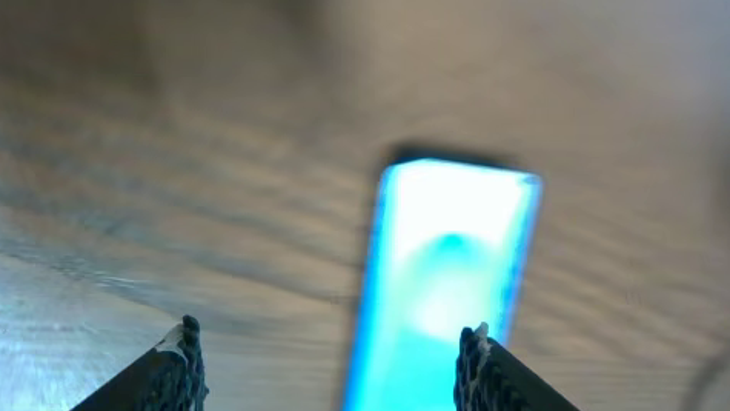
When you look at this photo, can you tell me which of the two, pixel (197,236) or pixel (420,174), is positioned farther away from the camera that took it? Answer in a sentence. Between pixel (197,236) and pixel (420,174), the greater distance from the camera belongs to pixel (420,174).
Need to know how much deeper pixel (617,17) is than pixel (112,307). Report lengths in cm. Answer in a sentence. Behind pixel (112,307), at a greater camera distance, sits pixel (617,17), by 10.5 centimetres.
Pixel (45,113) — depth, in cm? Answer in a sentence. The camera is separated from pixel (45,113) by 12.8 centimetres.
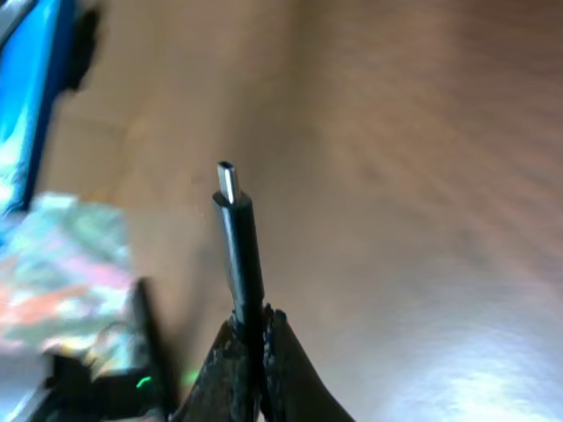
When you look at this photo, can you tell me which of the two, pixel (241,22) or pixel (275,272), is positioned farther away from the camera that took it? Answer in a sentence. Between pixel (241,22) and pixel (275,272), the greater distance from the camera belongs to pixel (241,22).
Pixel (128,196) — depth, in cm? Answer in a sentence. The camera is separated from pixel (128,196) by 83.8 centimetres.
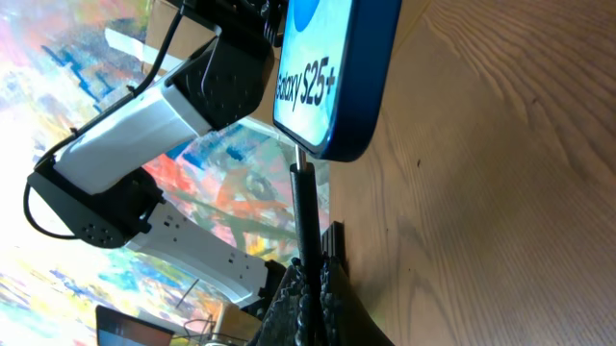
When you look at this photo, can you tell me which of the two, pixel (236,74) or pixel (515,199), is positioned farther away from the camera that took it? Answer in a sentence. Between pixel (236,74) and pixel (515,199), the greater distance from the camera belongs to pixel (515,199).
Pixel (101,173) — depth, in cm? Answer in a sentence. The camera is separated from pixel (101,173) by 31.8 centimetres.
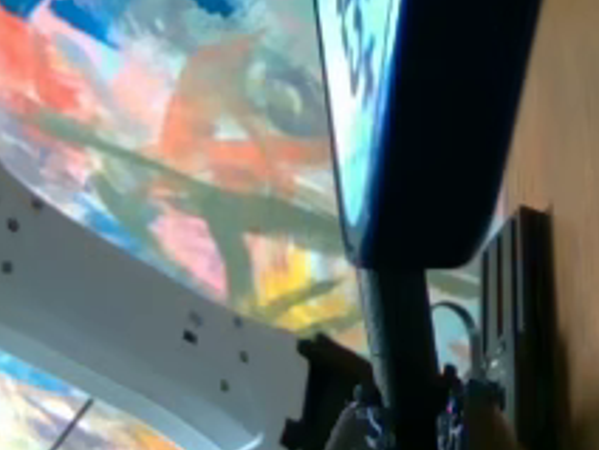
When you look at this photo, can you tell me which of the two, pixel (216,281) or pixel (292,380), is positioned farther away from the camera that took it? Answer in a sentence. Between pixel (216,281) and pixel (292,380), the greater distance from the camera belongs to pixel (216,281).
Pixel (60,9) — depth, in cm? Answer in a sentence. The camera is separated from pixel (60,9) by 103.9 centimetres.
